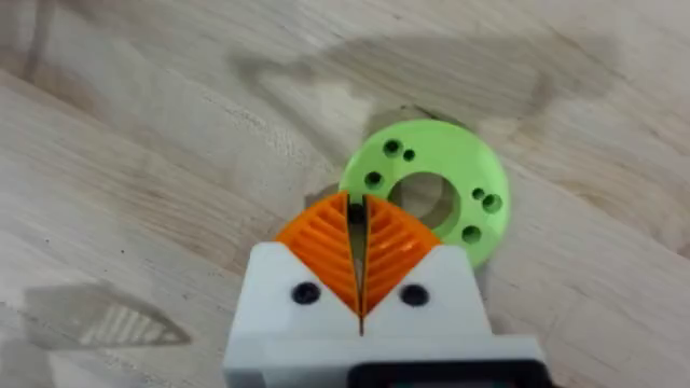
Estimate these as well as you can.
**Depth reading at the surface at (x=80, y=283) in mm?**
242 mm

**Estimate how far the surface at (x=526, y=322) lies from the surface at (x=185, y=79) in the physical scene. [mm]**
240 mm

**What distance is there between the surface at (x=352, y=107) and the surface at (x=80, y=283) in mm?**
198 mm

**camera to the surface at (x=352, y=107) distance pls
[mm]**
215 mm

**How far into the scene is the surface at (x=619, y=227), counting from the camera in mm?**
220 mm

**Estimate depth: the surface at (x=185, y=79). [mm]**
216 mm

